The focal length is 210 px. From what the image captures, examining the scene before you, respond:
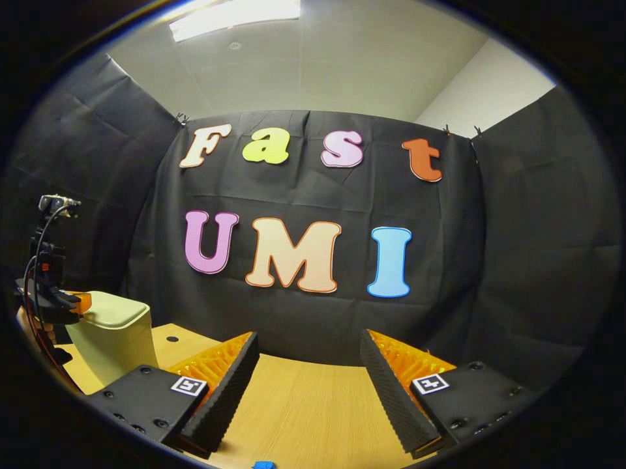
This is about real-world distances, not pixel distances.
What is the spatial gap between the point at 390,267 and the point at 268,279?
42.6cm

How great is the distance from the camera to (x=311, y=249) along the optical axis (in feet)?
2.440

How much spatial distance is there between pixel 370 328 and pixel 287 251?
0.424 m

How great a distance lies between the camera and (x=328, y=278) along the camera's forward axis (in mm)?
709

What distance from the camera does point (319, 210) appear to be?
79.0cm

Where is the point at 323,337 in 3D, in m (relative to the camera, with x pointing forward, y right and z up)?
(0.665, 0.041, -0.400)

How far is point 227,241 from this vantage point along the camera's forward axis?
2.609 feet

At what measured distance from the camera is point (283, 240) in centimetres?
76.6

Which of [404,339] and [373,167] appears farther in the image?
[373,167]

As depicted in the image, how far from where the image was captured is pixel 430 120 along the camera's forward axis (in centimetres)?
161.3

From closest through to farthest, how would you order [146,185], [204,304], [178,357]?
1. [178,357]
2. [204,304]
3. [146,185]

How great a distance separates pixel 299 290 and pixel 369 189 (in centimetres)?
50.0

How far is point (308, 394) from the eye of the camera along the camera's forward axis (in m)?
0.441

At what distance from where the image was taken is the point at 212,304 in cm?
74.7

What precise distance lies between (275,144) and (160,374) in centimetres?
103.2

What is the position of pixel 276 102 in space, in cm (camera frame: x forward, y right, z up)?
(187.1, -36.9, 161.8)

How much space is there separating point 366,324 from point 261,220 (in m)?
0.576

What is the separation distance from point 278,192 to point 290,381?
77.8 cm

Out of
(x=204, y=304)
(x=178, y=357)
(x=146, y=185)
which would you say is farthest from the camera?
(x=146, y=185)

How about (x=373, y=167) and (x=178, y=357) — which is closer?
(x=178, y=357)

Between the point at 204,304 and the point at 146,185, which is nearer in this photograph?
the point at 204,304

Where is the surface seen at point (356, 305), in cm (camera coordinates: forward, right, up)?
(67.1, 14.8, -26.6)

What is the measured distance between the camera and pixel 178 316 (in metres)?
0.762
